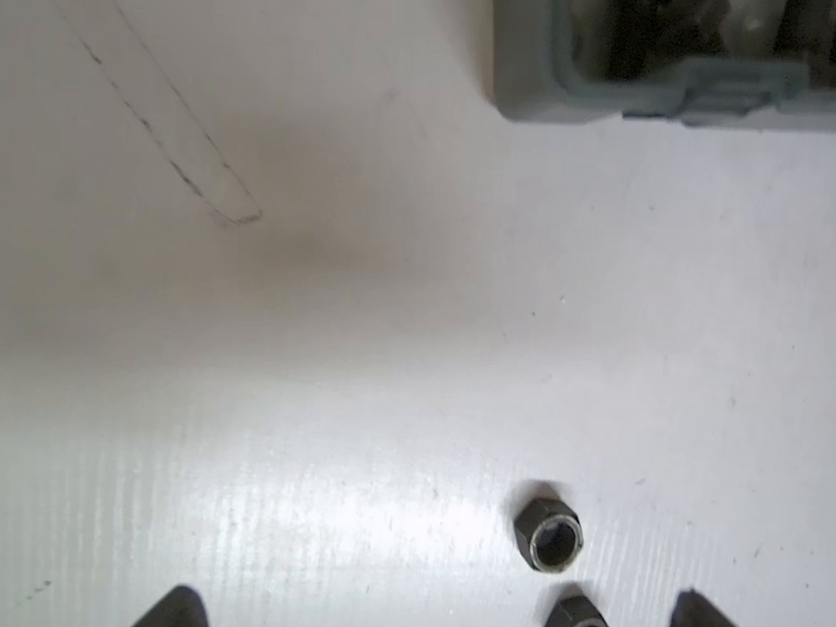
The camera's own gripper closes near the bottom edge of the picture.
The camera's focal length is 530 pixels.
Should the TCP slide left or right to align with the black nut at column 548, row 531?
A. right
B. left
A
Teleop check — nudging the hand 7 inches forward, would it still be short of the black nut at column 548, row 531?
A. Yes
B. No
B
